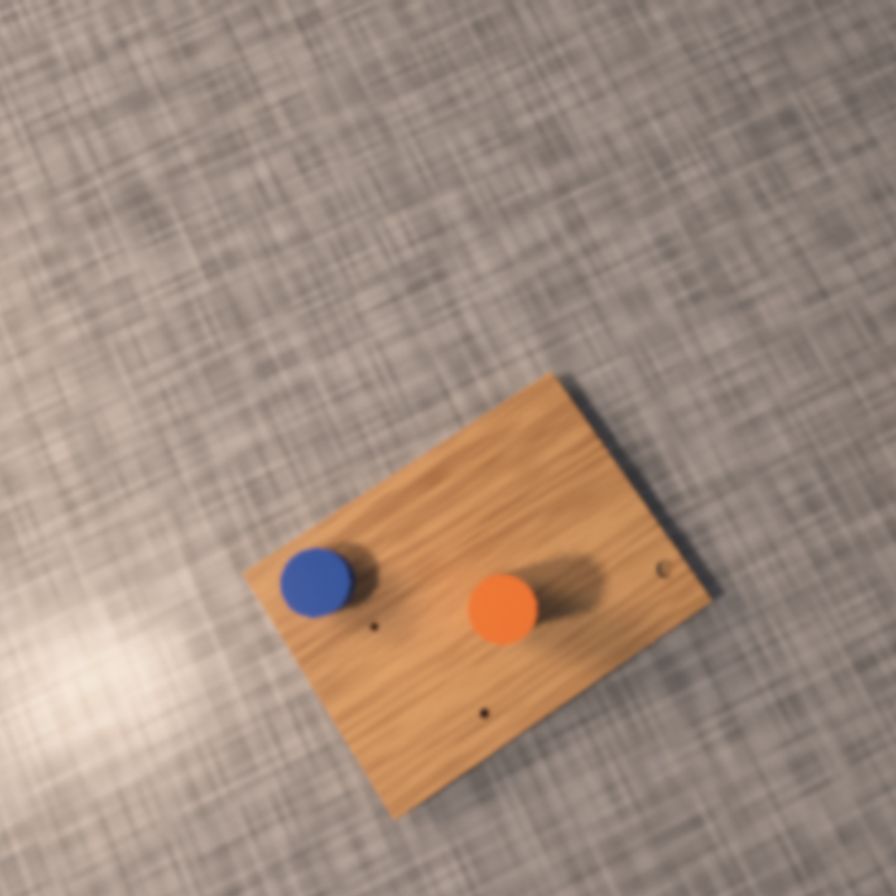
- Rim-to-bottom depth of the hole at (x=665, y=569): 4mm
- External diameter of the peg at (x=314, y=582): 30mm
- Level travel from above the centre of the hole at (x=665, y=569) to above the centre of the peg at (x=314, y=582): 155mm
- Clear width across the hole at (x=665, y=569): 9mm
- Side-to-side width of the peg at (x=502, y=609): 26mm
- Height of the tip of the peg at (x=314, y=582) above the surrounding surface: 16mm
